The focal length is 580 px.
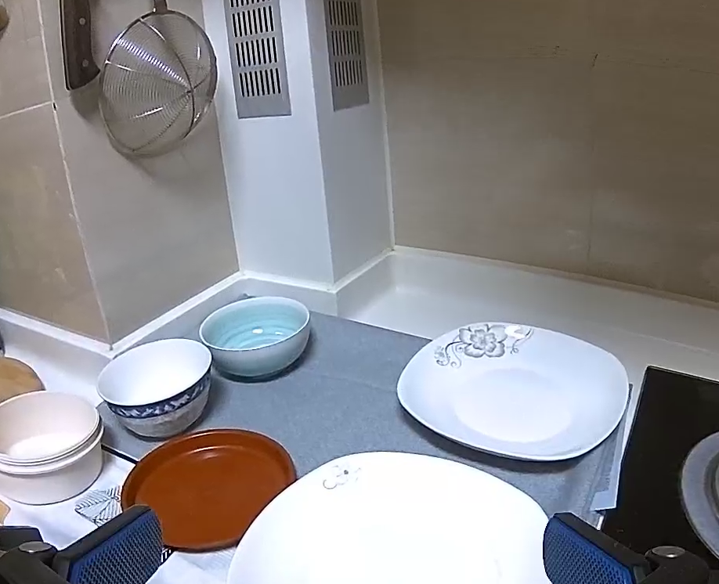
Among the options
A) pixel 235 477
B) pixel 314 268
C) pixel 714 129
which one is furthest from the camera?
pixel 314 268

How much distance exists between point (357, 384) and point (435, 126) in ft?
1.122

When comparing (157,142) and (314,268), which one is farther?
(314,268)

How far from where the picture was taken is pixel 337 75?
658 mm

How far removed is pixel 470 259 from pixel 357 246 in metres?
0.147

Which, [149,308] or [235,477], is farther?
[149,308]

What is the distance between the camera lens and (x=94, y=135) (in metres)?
0.557

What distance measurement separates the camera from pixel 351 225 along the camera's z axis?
728 millimetres

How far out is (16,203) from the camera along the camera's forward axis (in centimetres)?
61.6

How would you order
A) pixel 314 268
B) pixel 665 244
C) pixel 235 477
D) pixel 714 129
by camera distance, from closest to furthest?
pixel 235 477 < pixel 714 129 < pixel 665 244 < pixel 314 268

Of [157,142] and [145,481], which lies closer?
[145,481]

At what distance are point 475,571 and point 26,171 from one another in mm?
597

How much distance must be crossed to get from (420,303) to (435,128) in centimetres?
22.6

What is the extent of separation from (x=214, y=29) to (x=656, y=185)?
0.541 meters

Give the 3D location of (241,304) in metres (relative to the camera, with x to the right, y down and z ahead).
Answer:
(-0.139, 0.014, 0.696)

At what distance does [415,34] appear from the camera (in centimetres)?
68.5

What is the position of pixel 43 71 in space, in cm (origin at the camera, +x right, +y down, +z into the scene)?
(-30.8, -23.0, 50.2)

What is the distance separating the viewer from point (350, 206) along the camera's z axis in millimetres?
722

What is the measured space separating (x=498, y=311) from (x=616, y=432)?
0.891 feet

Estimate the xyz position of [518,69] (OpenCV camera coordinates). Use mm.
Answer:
(182, -263, 641)

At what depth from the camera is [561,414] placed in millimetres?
516

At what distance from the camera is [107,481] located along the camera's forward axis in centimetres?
48.2

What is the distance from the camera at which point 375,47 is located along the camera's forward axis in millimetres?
708
